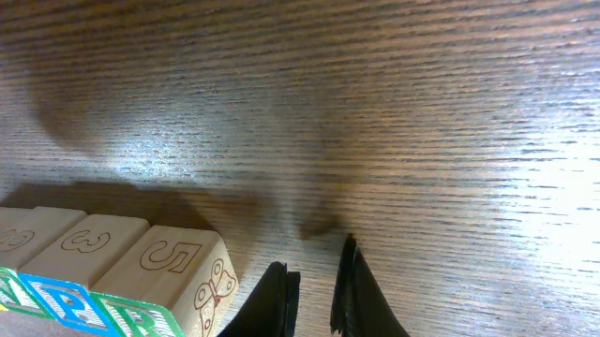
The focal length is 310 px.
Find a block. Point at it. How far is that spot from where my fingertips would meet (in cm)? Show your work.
Where the fingertips would meet: pixel (296, 279), depth ~ 9.5 cm
Block: pixel (163, 294), depth ~ 8.8 cm
Ahead = object depth - fingertip depth = 8.8 - 9.5 = -0.7 cm
Right of the fingertips ~ -3.9 cm
Down from the fingertips ~ 0.2 cm
Total distance = sqrt(ahead**2 + right**2 + down**2) = sqrt((-0.7)**2 + (-3.9)**2 + 0.2**2) = 4.0 cm
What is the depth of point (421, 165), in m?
0.074
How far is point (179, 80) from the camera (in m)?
0.080
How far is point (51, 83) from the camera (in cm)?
9.3
